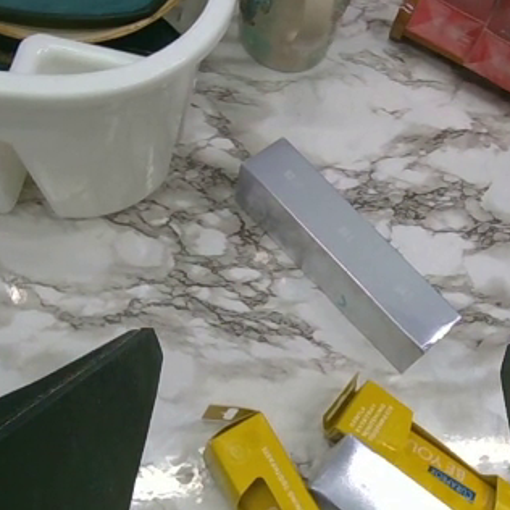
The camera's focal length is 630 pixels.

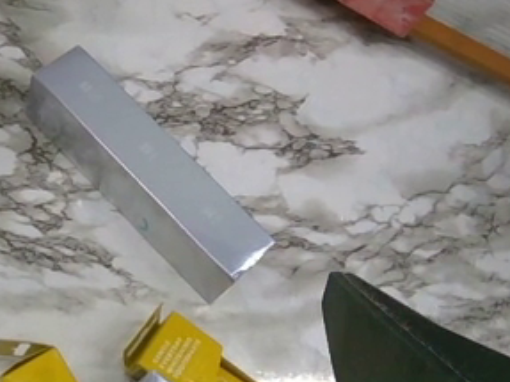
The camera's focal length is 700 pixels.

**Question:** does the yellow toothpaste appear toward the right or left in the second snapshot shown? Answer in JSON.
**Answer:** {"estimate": "left"}

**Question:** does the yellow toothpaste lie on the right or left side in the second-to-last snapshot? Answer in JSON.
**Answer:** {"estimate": "right"}

